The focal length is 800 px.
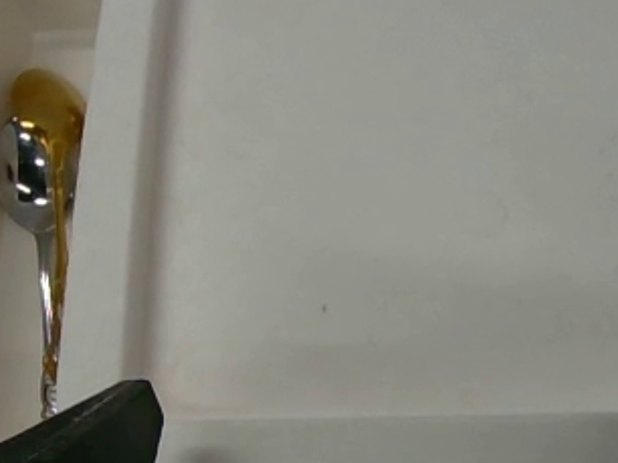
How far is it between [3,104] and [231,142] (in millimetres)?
209

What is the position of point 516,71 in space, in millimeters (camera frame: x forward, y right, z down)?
(209, 55, -42)

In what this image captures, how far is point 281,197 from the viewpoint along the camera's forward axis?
7.85 inches

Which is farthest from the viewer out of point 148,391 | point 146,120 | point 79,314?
point 146,120

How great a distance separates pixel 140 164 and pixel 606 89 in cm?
12.1

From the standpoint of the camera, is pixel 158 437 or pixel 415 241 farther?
pixel 415 241

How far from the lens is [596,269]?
0.18m

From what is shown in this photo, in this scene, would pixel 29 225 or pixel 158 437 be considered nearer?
pixel 158 437

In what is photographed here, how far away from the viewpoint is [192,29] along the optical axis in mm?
221

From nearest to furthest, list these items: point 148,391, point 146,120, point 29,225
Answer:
point 148,391
point 146,120
point 29,225

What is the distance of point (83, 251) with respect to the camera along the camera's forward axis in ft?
0.64

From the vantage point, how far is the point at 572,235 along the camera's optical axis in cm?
18.9

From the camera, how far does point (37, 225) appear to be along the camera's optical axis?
1.198ft

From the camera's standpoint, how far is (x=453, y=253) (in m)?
0.19

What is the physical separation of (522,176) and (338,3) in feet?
0.23

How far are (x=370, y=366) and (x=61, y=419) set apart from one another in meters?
0.08

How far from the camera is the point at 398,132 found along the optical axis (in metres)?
0.20

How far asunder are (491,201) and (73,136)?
0.24 m

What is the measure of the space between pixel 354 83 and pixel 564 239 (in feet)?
0.22

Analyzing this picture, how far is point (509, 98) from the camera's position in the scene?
0.676 ft

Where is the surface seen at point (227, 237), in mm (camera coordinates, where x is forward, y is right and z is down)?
(196, -19, 2)

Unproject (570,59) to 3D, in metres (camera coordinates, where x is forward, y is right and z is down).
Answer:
(0.209, 0.070, -0.046)
